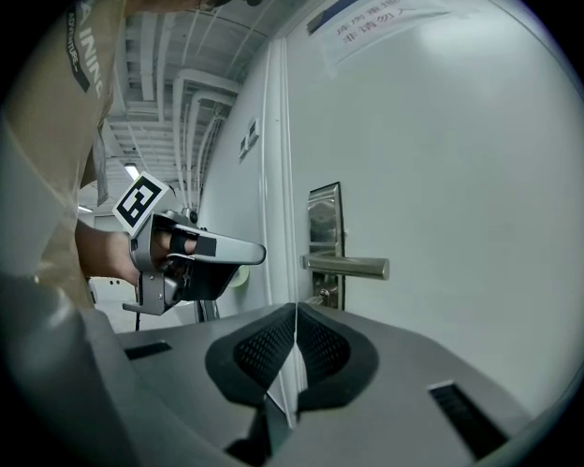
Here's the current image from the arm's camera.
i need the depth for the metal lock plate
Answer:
24.0cm
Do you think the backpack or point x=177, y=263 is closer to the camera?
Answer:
I don't see any backpack in this image.
